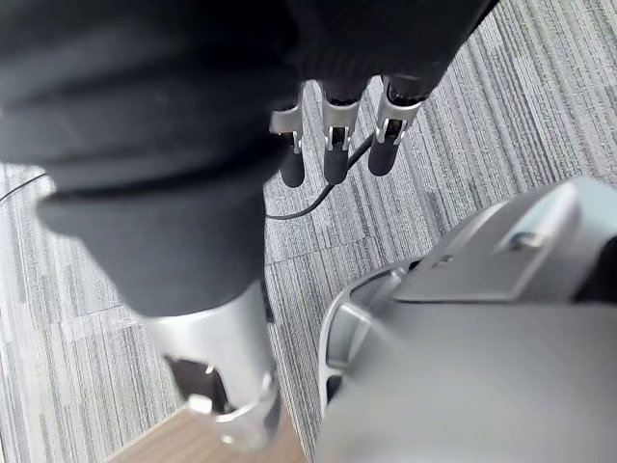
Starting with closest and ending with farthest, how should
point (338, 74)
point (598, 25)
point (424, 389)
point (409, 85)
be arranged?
1. point (338, 74)
2. point (424, 389)
3. point (409, 85)
4. point (598, 25)

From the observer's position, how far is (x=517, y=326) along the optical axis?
82 millimetres

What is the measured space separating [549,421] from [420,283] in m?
0.061

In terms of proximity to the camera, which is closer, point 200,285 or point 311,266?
point 200,285

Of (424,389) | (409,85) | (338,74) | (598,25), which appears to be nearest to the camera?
(338,74)

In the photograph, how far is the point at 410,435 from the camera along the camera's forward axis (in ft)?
0.273

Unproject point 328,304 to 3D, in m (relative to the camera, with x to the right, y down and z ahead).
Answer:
(0.056, 0.125, 0.592)

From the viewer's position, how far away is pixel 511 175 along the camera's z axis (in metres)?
0.510

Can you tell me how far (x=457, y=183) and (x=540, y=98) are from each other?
0.195 meters

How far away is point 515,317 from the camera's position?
0.084 meters

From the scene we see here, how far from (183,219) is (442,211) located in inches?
22.21

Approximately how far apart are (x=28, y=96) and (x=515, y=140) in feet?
2.126

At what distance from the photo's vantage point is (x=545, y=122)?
1.638 feet

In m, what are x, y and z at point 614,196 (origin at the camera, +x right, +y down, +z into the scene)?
(0.105, -0.015, 0.095)

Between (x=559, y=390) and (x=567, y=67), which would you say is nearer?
(x=559, y=390)

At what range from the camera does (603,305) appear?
7.6 centimetres

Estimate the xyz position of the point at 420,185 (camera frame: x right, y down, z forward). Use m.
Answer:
(0.227, -0.107, 0.551)

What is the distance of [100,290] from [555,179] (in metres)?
1.016

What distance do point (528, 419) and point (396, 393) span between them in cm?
3.9

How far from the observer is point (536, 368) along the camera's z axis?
7.1 centimetres

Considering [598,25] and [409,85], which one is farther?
[598,25]

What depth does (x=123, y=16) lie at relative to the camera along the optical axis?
0.038 metres

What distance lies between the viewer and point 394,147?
181mm
